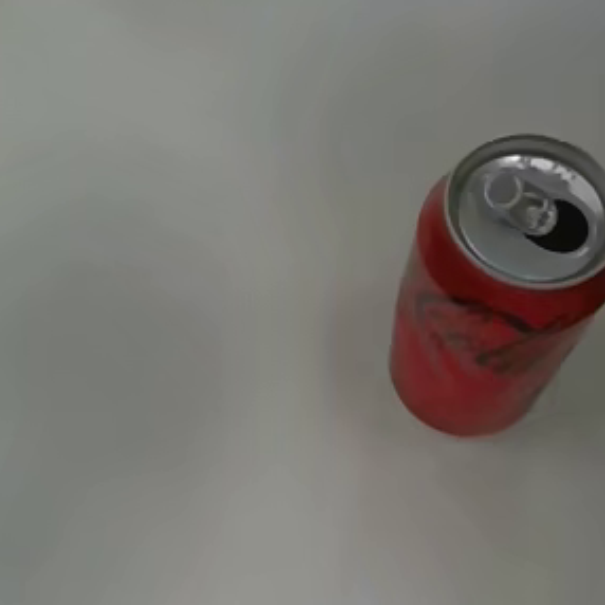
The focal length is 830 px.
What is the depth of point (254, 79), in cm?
42.0
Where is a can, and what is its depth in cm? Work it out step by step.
Pixel: (508, 265)
Endpoints: (418, 227), (578, 338)
Apparent span = sqrt((578 - 418)^2 + (338 - 227)^2) = 195 px
Real span ≈ 6.2 cm
Depth = focal length * real span / apparent span = 830 * 6.2 / 195 = 26.4 cm
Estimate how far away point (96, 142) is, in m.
0.404
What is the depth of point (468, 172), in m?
0.253
